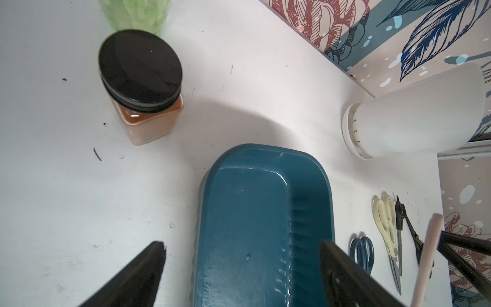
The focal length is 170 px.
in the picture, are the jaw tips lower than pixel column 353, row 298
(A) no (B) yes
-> (A) no
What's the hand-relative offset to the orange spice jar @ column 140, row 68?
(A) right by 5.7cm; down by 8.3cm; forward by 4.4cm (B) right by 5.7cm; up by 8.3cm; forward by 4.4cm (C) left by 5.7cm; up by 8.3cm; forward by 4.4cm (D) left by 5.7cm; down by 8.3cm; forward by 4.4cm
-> (C) left by 5.7cm; up by 8.3cm; forward by 4.4cm
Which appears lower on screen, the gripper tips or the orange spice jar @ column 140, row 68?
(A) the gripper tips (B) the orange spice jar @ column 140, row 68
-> (A) the gripper tips
